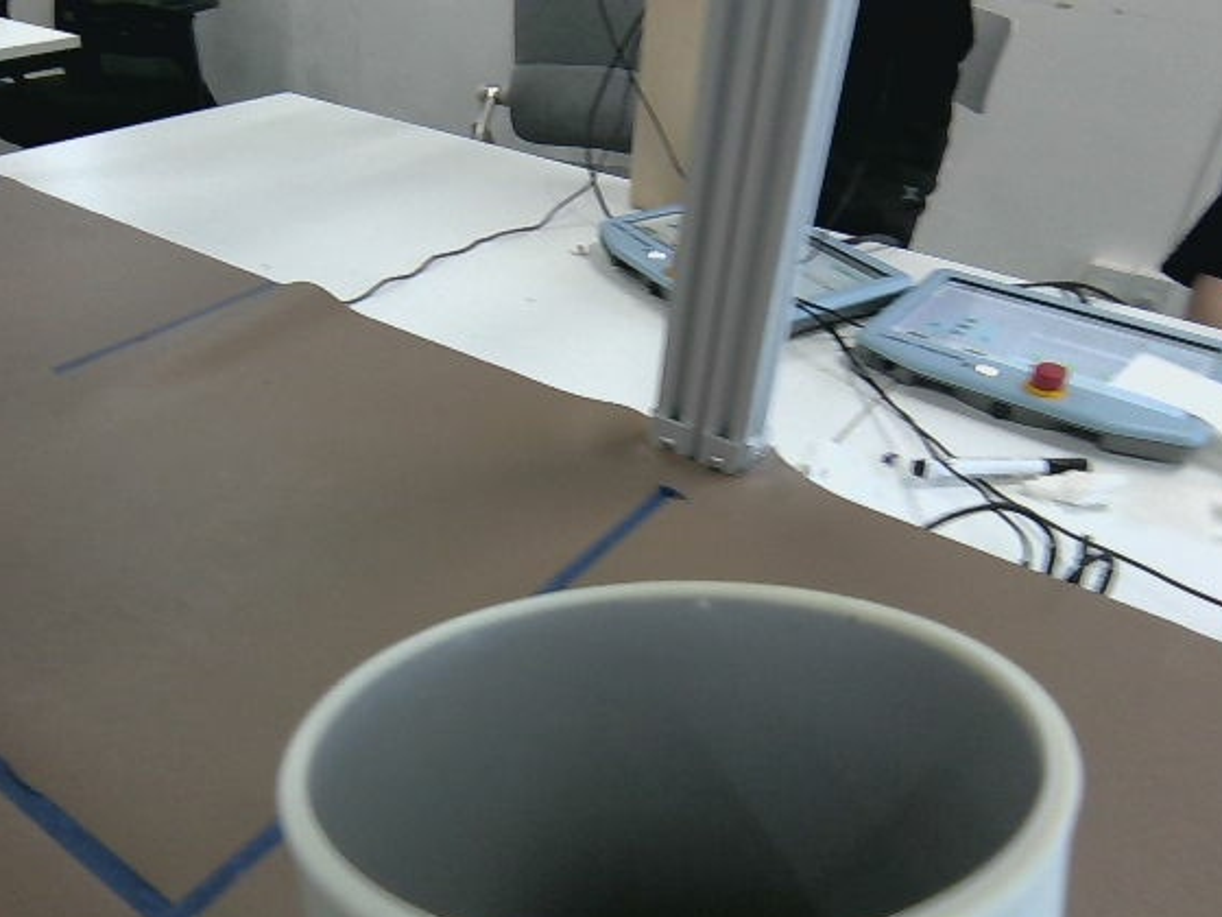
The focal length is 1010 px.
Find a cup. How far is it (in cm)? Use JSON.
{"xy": [649, 813], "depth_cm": 15.0}
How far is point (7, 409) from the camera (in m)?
0.639
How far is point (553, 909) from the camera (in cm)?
15.2
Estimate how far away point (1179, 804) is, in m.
0.415
